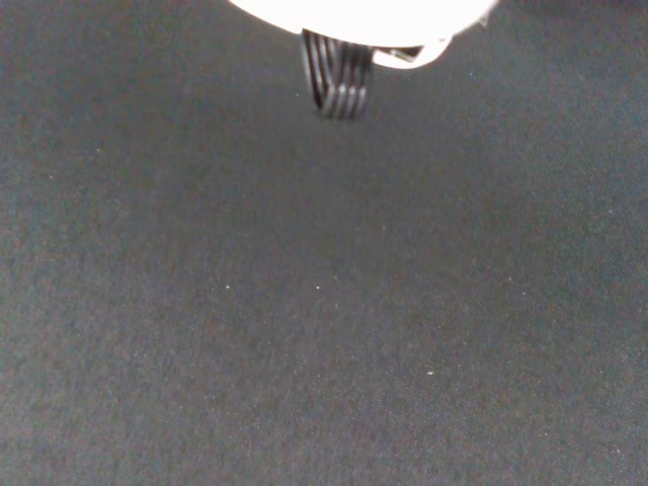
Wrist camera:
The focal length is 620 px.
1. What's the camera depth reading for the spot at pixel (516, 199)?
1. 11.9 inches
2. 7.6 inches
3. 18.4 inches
2. 7.6 inches
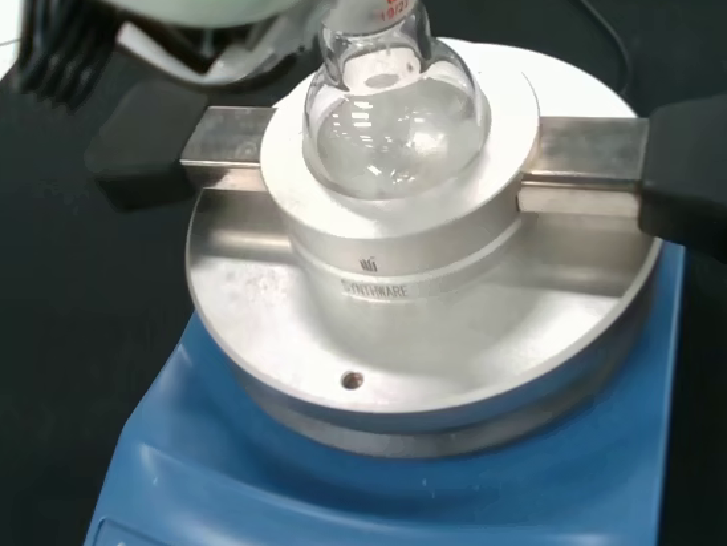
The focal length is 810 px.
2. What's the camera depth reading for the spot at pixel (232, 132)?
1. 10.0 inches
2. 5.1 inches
1. 10.0 inches
